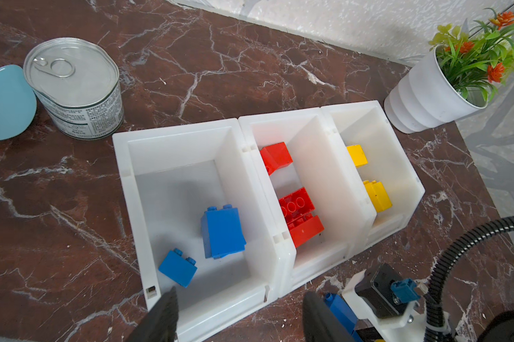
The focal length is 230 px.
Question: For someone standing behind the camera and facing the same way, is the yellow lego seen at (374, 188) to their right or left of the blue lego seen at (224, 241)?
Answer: right

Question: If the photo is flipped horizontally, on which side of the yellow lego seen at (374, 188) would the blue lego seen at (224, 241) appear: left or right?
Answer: right

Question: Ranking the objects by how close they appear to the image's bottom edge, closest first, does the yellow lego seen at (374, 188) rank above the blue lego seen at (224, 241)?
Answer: no

